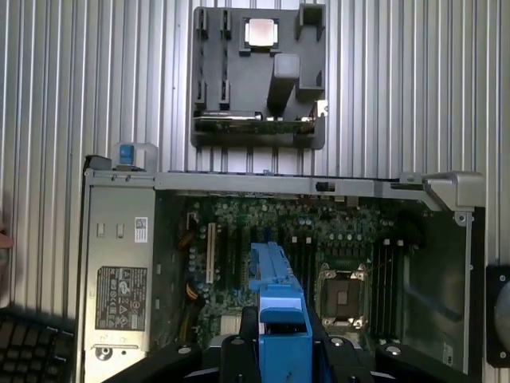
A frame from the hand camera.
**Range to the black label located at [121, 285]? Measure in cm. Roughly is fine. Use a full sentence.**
The black label located at [121, 285] has a depth from the camera of 32 cm.

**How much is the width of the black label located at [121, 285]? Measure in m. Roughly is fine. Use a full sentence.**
The breadth of the black label located at [121, 285] is about 0.05 m.

